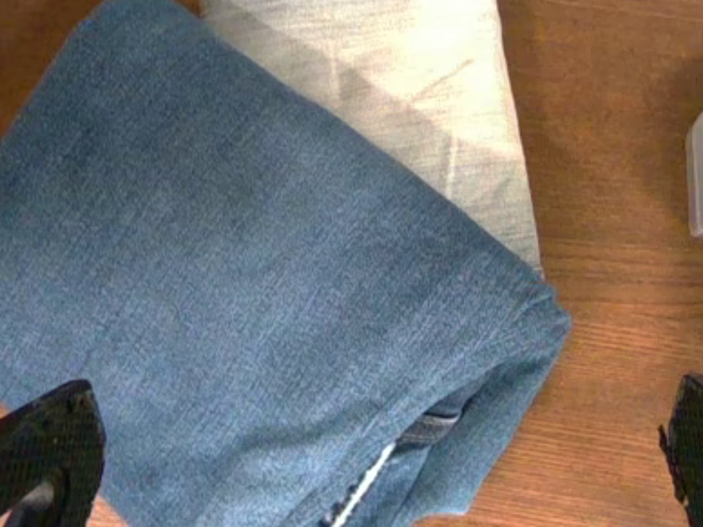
### Would you say the dark garment at pixel (x=198, y=256) is left or right of the gripper?
1. right
2. left
2

### Question for the scene: gripper goes 2.5 inches ahead in its facing direction — is the dark garment at pixel (x=198, y=256) still beyond it?
1. Yes
2. No
1

